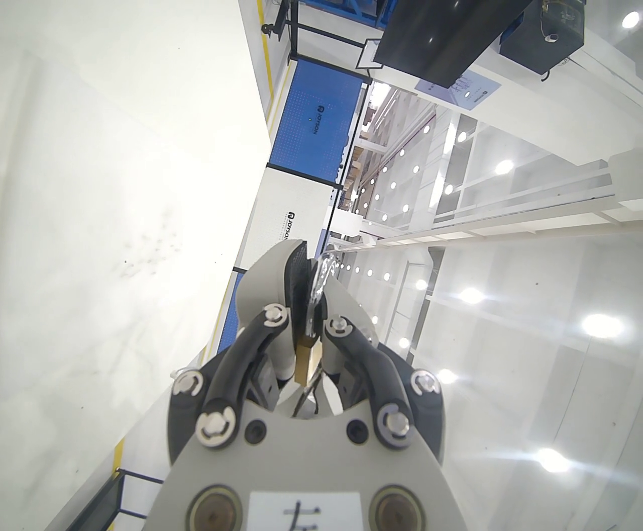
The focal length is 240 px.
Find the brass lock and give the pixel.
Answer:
(307, 361)

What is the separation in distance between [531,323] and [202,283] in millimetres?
7241

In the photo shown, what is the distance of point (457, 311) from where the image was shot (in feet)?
23.278

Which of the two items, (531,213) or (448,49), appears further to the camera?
(531,213)

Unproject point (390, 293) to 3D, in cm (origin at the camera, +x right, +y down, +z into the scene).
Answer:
(311.0, 112.8, 952.6)

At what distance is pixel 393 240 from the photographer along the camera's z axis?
29.953ft

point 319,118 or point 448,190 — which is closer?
point 319,118

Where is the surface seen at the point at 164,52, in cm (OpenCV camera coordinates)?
(-11.8, -16.9, 17.7)

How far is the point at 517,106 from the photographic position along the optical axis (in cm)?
262.8

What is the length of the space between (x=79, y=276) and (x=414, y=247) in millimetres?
9694

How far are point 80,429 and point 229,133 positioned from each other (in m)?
0.405

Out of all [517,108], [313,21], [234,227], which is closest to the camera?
[234,227]

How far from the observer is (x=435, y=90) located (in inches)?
113.99

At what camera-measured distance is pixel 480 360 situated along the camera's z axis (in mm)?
6132

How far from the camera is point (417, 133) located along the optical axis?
28.170 ft

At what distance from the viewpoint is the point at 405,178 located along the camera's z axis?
906.8cm

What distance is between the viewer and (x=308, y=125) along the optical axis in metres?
2.997

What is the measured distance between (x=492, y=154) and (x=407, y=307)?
542.2cm

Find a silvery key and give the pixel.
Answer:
(318, 284)
